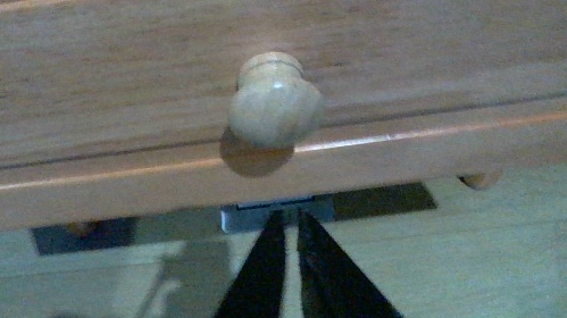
lateral correction for the drawer at (56, 82) ... 6.0 cm left.
the drawer at (56, 82) forward distance from tips along the tool axis ... 3.4 cm.
gripper centering move for the round wooden knob at (275, 110) ... 0.2 cm left, then 1.8 cm up.
